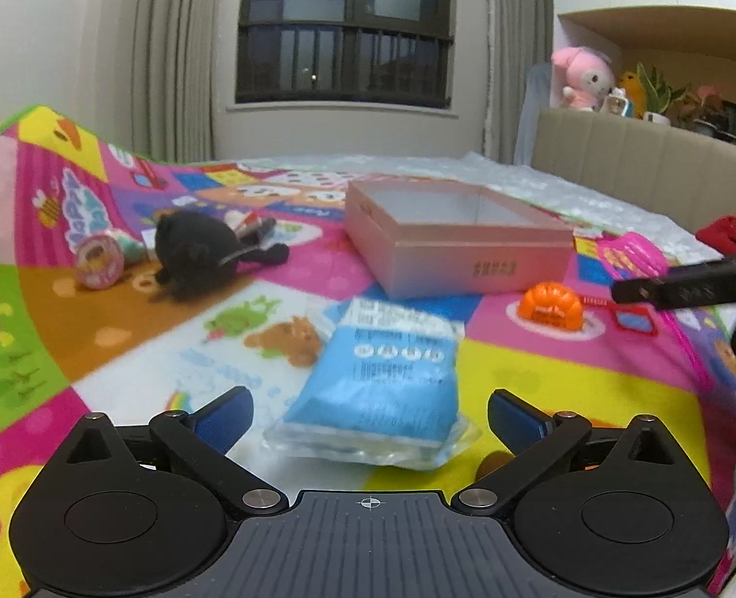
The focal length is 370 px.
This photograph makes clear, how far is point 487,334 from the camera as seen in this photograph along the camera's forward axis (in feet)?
0.863

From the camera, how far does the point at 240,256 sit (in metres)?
0.321

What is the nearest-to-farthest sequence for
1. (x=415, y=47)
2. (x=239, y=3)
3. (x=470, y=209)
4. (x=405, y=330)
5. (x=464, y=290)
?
(x=405, y=330) → (x=464, y=290) → (x=470, y=209) → (x=239, y=3) → (x=415, y=47)

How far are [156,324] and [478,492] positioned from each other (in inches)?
10.67

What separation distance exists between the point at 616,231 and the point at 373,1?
7.142 feet

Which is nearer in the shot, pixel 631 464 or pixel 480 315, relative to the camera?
pixel 631 464

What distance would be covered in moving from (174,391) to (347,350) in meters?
0.114

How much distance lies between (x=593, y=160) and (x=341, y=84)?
61.84 inches

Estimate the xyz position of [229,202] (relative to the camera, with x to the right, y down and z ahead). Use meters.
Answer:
(-0.244, -0.170, 0.601)

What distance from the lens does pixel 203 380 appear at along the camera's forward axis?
201 mm

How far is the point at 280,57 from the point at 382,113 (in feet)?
2.434

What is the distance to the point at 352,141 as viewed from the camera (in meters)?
2.134

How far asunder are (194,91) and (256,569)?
220.2 cm

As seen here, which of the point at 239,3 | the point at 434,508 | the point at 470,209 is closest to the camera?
the point at 434,508

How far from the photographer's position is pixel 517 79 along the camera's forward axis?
1.997 meters

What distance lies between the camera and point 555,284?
275mm

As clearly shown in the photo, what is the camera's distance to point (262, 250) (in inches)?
13.58

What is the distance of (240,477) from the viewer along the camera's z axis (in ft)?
0.216

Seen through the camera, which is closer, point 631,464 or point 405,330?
point 631,464

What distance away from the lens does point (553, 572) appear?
38mm

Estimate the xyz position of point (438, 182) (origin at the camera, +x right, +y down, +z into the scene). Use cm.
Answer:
(9.4, -15.6, 46.9)

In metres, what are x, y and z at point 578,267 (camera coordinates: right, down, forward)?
(0.264, -0.041, 0.407)

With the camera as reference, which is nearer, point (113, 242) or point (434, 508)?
point (434, 508)
